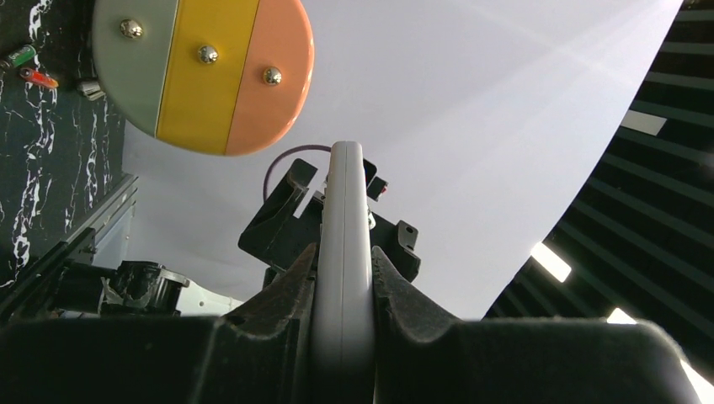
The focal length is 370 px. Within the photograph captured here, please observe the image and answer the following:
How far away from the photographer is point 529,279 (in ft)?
8.289

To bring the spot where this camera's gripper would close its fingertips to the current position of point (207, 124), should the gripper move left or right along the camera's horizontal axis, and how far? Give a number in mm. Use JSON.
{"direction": "left", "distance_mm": 169}

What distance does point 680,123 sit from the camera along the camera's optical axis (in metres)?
1.731

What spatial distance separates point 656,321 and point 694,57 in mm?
1262

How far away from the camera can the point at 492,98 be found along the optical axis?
735 millimetres

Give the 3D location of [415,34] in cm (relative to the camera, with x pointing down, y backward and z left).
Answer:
(-31.6, -66.7, -12.0)

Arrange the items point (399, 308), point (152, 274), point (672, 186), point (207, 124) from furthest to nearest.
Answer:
1. point (672, 186)
2. point (152, 274)
3. point (207, 124)
4. point (399, 308)

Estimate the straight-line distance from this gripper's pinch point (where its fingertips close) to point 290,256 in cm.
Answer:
14.9

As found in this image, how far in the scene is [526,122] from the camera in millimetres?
767

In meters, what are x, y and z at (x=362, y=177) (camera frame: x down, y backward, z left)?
(-0.012, -0.160, -0.005)

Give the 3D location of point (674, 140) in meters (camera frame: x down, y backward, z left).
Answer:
(-0.313, -1.745, -1.575)

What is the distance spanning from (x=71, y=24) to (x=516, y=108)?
0.740m

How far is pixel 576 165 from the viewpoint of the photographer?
2.728 ft

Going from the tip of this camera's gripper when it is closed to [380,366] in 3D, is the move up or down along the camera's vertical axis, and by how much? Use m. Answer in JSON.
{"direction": "down", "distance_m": 0.022}

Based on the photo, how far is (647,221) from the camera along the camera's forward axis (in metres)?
1.795

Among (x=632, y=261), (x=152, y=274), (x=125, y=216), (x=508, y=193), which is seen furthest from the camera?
(x=632, y=261)

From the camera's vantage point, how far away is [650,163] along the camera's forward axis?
5.986ft

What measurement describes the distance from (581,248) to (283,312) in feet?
8.107

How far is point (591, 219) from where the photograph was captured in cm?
208.8

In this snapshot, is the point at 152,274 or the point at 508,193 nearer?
the point at 152,274

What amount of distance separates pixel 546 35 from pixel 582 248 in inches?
71.53

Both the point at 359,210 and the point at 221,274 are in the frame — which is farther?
the point at 221,274

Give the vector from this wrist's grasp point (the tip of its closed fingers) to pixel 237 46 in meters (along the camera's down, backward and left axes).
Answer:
(-0.200, -0.265, 0.127)

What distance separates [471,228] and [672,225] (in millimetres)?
1451

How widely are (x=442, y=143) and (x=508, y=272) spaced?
0.432 metres

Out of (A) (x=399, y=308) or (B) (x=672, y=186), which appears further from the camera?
(B) (x=672, y=186)

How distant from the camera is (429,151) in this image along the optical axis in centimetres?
77.1
